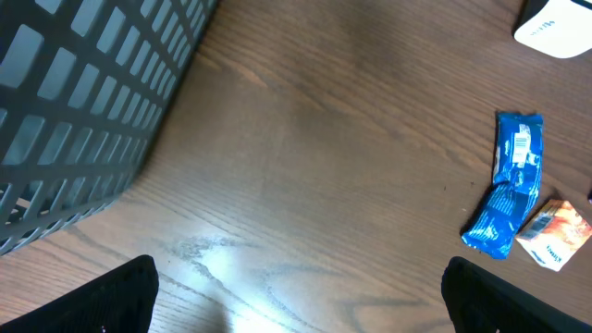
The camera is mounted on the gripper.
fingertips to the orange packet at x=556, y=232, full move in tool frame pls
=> right: 317 mm, down: 160 mm, forward: 221 mm
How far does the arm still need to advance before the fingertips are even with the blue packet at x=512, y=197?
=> 246 mm
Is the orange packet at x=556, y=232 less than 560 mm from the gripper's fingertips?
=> yes
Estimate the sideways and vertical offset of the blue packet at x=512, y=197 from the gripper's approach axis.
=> right: 268 mm, down: 125 mm
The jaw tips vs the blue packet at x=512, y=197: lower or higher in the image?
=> lower
